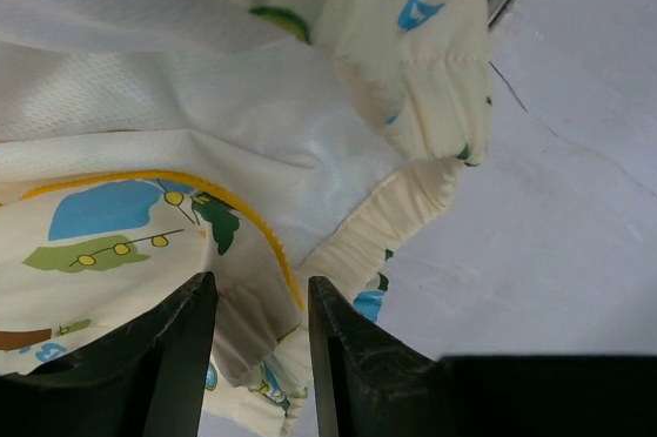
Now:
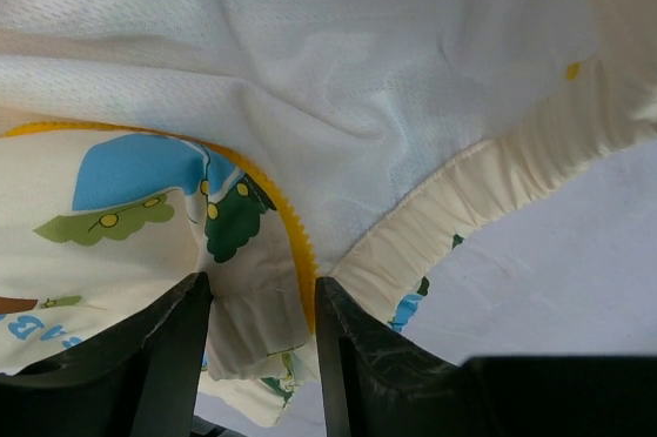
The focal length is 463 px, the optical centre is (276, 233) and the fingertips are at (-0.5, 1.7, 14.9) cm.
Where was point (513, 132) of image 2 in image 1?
[413, 165]
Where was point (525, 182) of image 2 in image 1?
[427, 203]
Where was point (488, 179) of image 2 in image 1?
[401, 203]
